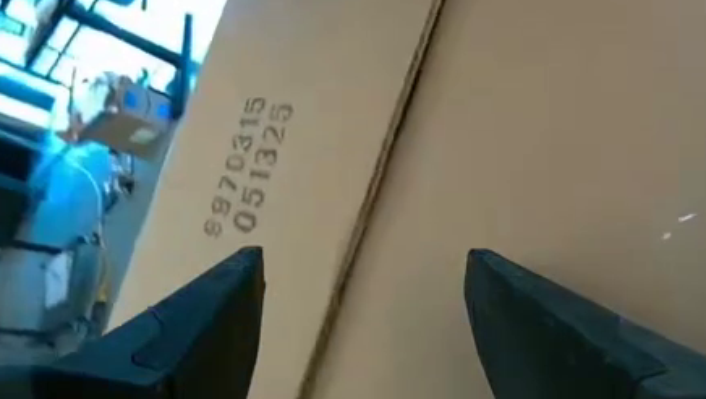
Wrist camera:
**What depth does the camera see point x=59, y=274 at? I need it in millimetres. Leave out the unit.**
3082

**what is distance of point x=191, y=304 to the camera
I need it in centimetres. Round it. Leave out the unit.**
8

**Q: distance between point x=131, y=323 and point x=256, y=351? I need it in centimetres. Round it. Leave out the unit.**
3

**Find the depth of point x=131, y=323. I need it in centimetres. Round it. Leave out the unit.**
7

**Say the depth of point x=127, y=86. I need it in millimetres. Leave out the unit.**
2714

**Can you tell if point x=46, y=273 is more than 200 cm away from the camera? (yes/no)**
yes

